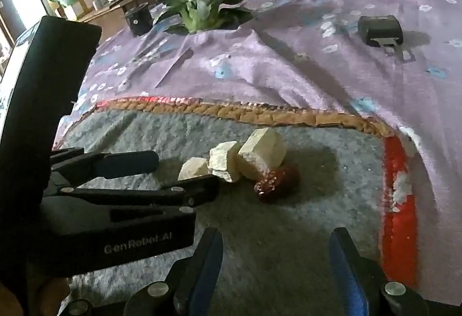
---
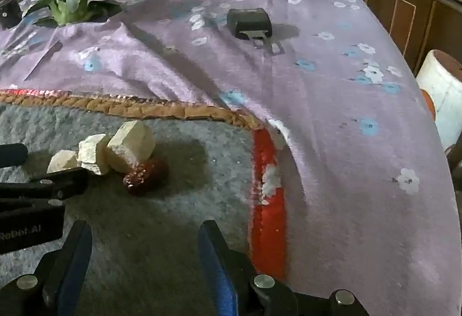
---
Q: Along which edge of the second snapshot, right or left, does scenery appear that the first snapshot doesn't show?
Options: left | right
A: right
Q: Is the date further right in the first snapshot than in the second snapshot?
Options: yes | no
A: yes
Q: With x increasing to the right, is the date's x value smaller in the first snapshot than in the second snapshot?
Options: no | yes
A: no
